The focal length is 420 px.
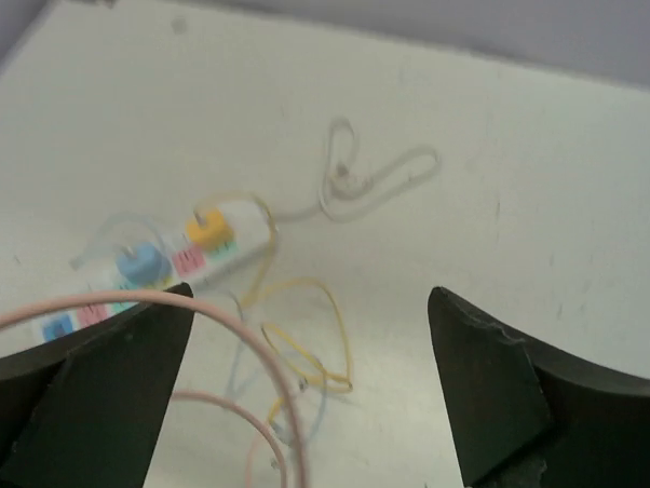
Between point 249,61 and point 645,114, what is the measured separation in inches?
22.90

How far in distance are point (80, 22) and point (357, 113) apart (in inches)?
23.38

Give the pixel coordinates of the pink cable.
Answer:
(260, 348)

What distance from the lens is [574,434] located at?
0.062 metres

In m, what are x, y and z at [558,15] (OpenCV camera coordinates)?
(0.283, -0.277, 0.508)

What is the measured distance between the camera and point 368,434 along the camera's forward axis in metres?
0.442

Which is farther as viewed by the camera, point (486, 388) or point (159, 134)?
point (159, 134)

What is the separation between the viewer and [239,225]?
53.9cm

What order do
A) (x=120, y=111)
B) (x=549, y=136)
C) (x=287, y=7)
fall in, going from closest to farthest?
(x=549, y=136), (x=287, y=7), (x=120, y=111)

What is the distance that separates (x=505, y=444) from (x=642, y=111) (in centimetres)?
65.0

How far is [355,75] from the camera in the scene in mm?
651

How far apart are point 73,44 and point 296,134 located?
49.7 cm

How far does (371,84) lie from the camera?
0.639m

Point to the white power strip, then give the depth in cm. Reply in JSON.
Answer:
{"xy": [221, 260], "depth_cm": 51.3}

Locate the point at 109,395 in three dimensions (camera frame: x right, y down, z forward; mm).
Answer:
(-48, 34, 94)

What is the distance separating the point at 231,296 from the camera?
52.9 centimetres

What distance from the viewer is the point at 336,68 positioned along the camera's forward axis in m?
0.662

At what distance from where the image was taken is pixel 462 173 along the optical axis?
0.556 metres

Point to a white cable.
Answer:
(360, 183)

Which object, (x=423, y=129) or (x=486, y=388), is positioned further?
(x=423, y=129)

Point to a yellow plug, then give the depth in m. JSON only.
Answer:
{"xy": [211, 229], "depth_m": 0.500}
